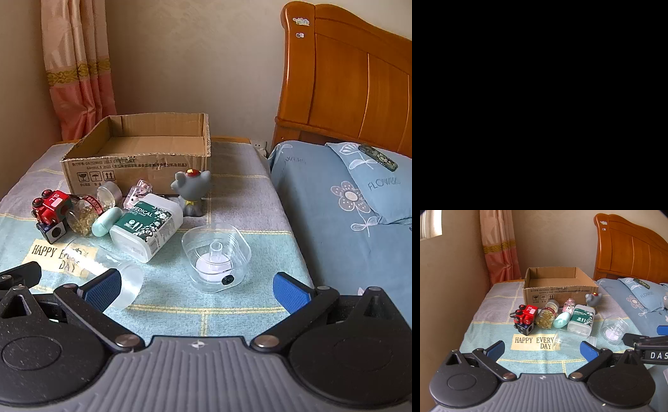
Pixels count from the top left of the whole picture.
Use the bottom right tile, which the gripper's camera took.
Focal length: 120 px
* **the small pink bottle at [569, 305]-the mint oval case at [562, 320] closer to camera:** the mint oval case
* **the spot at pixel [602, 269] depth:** 82.0 cm
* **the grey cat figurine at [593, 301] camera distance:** 33.0 cm
